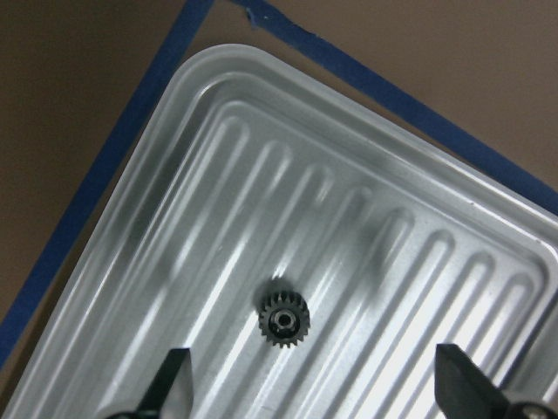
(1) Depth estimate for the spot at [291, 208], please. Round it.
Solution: 0.17 metres or so.
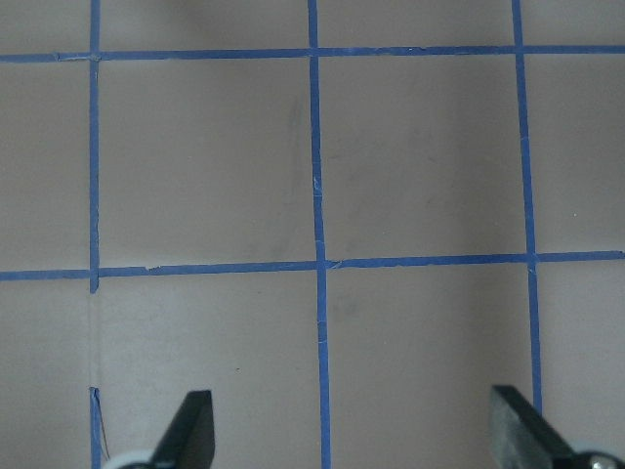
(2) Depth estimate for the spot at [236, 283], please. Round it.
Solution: 0.49 metres or so.
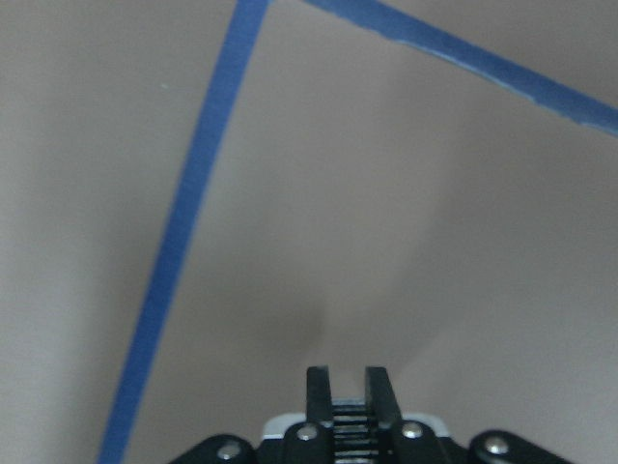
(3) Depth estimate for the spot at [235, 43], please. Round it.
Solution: 0.16 metres or so.
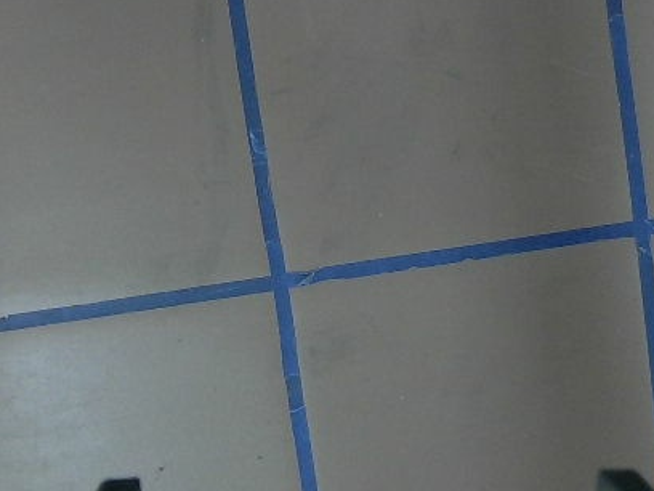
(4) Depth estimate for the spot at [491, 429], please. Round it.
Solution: 0.49 metres or so.
